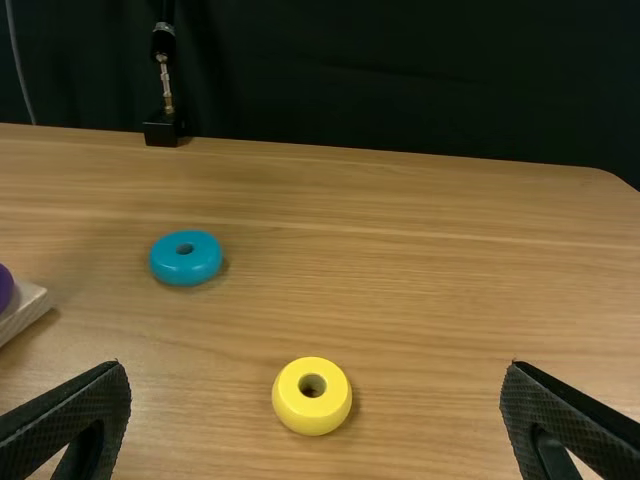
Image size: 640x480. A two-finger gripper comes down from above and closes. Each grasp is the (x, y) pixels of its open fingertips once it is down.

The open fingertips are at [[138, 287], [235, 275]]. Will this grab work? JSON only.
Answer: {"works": false, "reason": "slips"}

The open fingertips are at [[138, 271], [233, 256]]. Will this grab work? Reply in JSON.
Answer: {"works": true}

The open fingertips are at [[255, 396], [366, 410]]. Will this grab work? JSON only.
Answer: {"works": true}

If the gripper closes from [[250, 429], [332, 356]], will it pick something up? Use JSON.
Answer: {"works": true}

